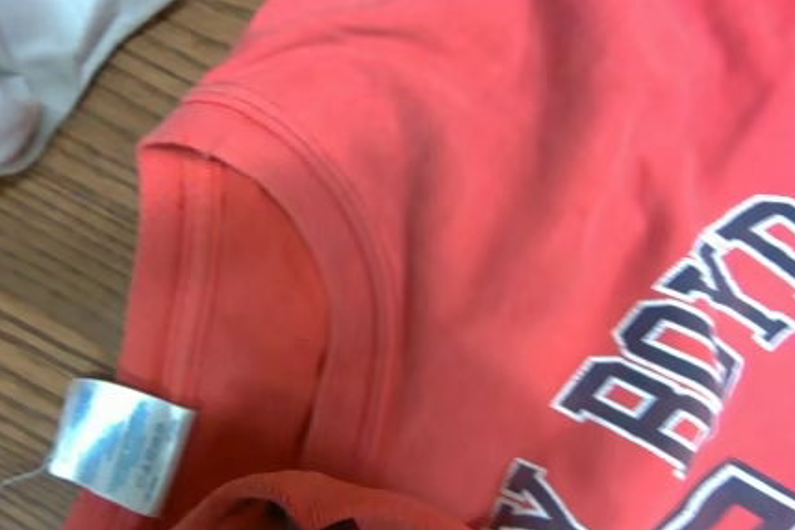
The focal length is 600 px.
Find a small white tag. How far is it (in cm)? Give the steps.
Position in the image: (121, 429)
Endpoints: (60, 426), (176, 464)
Span in the image = √((176 − 60)² + (464 − 426)²) = 122 px
Physical span ≈ 3.6 cm
Distance from the camera = focal length × physical span ÷ span in the image = 600 × 3.6 ÷ 122 = 17.7 cm
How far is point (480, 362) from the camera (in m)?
0.171
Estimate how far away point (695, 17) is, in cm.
16.9
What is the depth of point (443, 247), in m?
0.172
